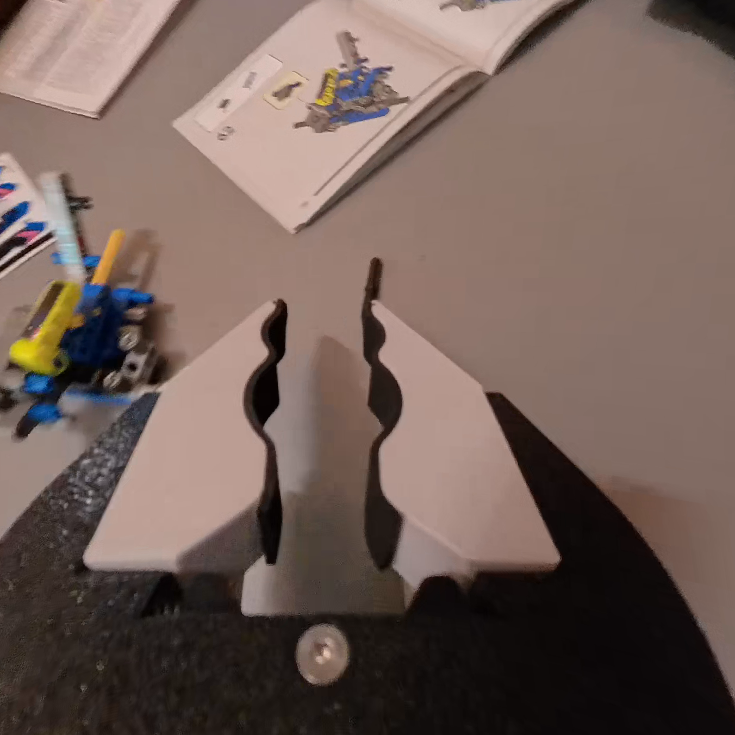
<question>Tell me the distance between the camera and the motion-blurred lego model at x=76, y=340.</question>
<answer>about 14.7 centimeters</answer>
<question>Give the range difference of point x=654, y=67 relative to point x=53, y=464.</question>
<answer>about 6.4 centimeters</answer>
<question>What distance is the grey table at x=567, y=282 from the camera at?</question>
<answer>about 18.7 centimeters</answer>
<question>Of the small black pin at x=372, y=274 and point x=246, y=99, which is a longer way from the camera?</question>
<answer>point x=246, y=99</answer>
